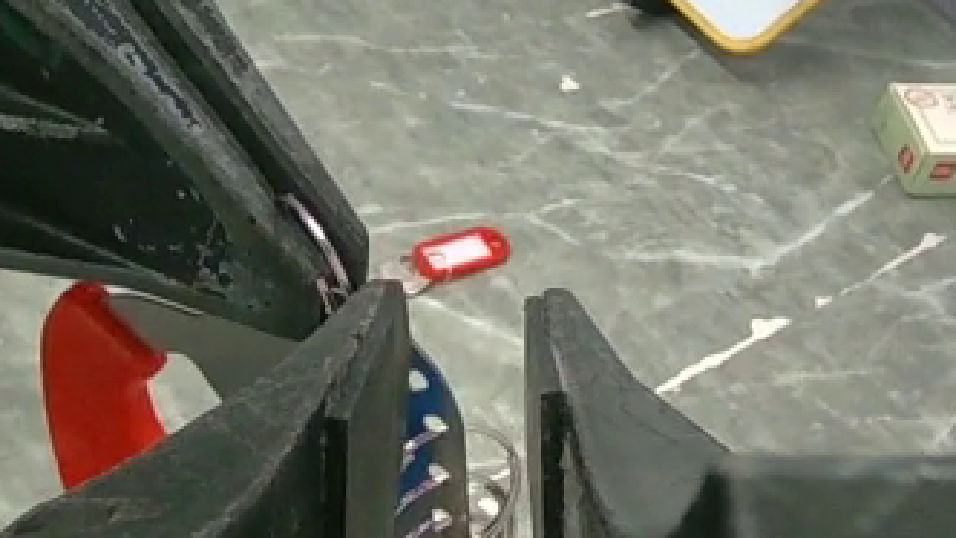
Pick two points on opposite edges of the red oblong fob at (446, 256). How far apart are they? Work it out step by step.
Real size ≈ 4.8 cm
Opposite edges: (411, 266), (509, 241)
Size in pixels = √((509 − 411)² + (266 − 241)²) = 101 px
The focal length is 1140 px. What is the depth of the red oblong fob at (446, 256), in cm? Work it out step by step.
Depth = focal length × real size / size in pixels = 1140 × 4.8 / 101 = 54.2 cm
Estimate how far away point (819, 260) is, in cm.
56.0
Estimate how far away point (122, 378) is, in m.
0.189
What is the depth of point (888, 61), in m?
0.688
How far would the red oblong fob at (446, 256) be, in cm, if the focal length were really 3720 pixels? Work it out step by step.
Depth = focal length × real size / size in pixels = 3720 × 4.8 / 101 = 176.8 cm
